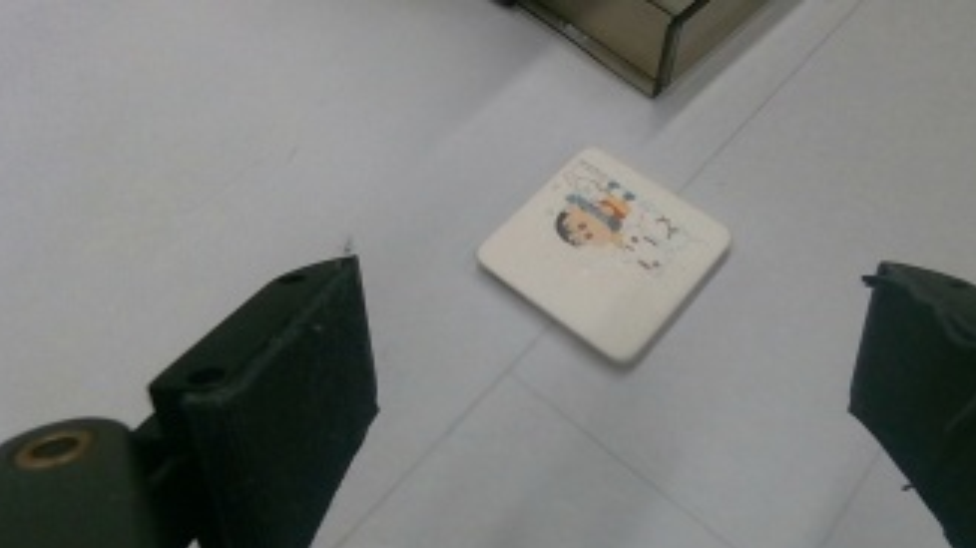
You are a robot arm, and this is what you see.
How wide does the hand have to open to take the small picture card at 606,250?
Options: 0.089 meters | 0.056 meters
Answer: 0.056 meters
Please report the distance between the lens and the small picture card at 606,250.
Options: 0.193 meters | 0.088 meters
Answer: 0.193 meters
